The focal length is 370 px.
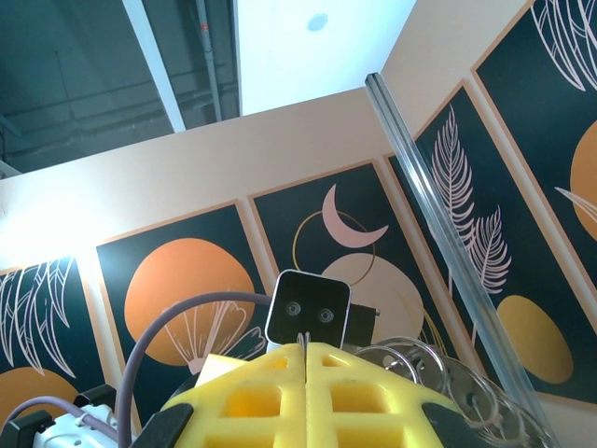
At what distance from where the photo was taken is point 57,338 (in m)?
0.72

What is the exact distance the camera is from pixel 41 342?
71.2 cm

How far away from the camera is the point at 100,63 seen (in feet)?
8.98

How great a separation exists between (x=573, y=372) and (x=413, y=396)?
0.80 meters

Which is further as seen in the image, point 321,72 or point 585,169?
point 321,72

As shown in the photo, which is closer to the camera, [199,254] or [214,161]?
[199,254]

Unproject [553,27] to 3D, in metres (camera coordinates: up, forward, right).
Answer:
(0.276, 0.504, 0.352)

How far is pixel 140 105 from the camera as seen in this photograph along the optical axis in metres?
2.96

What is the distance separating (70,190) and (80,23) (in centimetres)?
223.0

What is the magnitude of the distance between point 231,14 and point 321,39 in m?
0.57

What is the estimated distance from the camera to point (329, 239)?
845mm

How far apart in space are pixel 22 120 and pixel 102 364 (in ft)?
9.40

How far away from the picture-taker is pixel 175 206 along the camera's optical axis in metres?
0.81

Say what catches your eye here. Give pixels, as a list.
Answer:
- thin wire ring (304, 338)

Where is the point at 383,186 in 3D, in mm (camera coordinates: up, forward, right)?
(101, 895, 208)

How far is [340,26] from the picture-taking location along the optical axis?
2216 mm

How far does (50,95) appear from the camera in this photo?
9.217ft

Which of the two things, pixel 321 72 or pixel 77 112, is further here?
pixel 77 112
